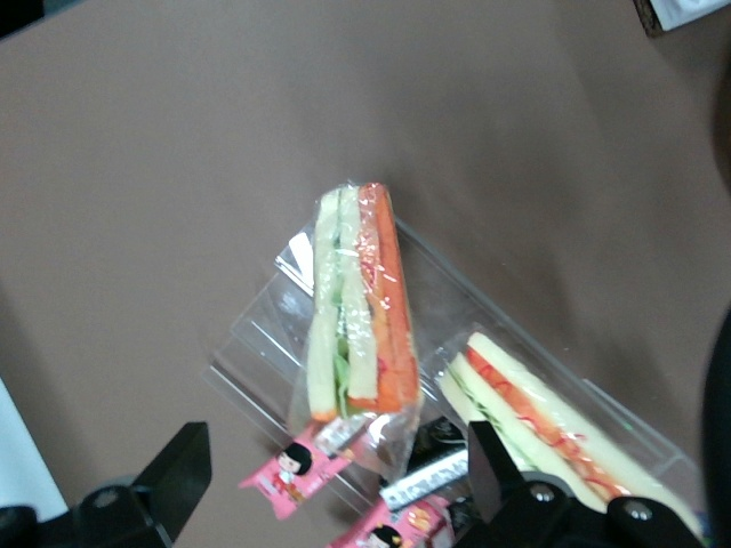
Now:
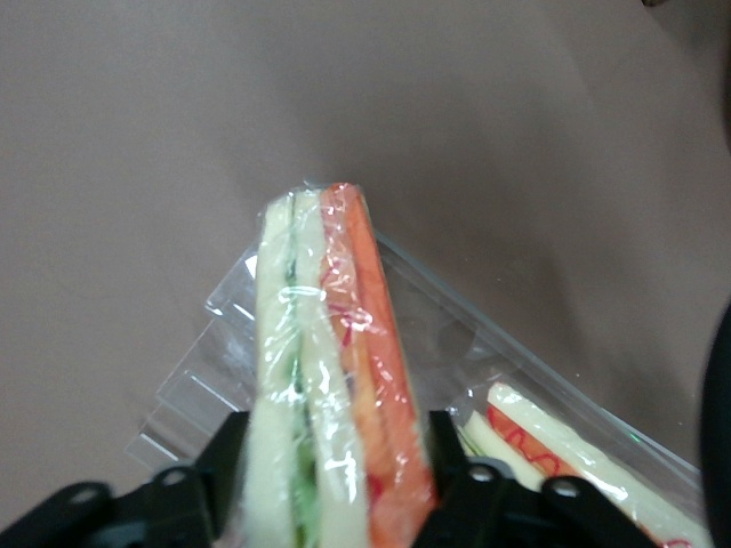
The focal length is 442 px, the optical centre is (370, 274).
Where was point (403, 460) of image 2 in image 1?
[399, 352]
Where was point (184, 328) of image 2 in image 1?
[247, 285]
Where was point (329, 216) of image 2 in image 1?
[364, 205]
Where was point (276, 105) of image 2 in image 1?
[330, 112]
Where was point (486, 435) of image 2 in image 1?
[465, 369]
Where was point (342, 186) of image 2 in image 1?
[373, 185]
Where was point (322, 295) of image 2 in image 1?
[357, 255]
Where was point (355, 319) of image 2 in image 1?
[377, 270]
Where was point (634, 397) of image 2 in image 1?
[614, 372]
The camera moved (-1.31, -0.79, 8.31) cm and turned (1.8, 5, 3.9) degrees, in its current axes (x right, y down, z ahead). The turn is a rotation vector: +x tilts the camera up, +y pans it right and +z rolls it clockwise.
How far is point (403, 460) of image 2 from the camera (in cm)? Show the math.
Same point in image 1: (399, 352)
Lens distortion: small
Corrected for the turn = (399, 352) rotated by (-1.8, -5, -3.9) degrees = (366, 365)
Disparity in y = 365 - 460 = -95 px
Pixels from centre = 365 - 274 = 91 px
Depth = (focal length * move down - pixels from centre * move ahead) / disparity = (442 * (-0.79) - 91 * 8.31) / (-95) = (-349.18 - 756.21) / (-95) = -1105.39 / (-95) = 11.6 cm
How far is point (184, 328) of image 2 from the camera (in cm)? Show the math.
Same point in image 1: (247, 285)
Lens distortion: small
Corrected for the turn = (247, 285) rotated by (-1.8, -5, -3.9) degrees = (206, 309)
Disparity in x = 206 - 184 = 22 px
Pixels from centre = 206 - 370 = -164 px
Depth = (focal length * move right - pixels from centre * move ahead) / disparity = (442 * (-1.31) - (-164) * 8.31) / 22 = (-579.02 - (-1362.84)) / 22 = 783.82 / 22 = 35.6 cm
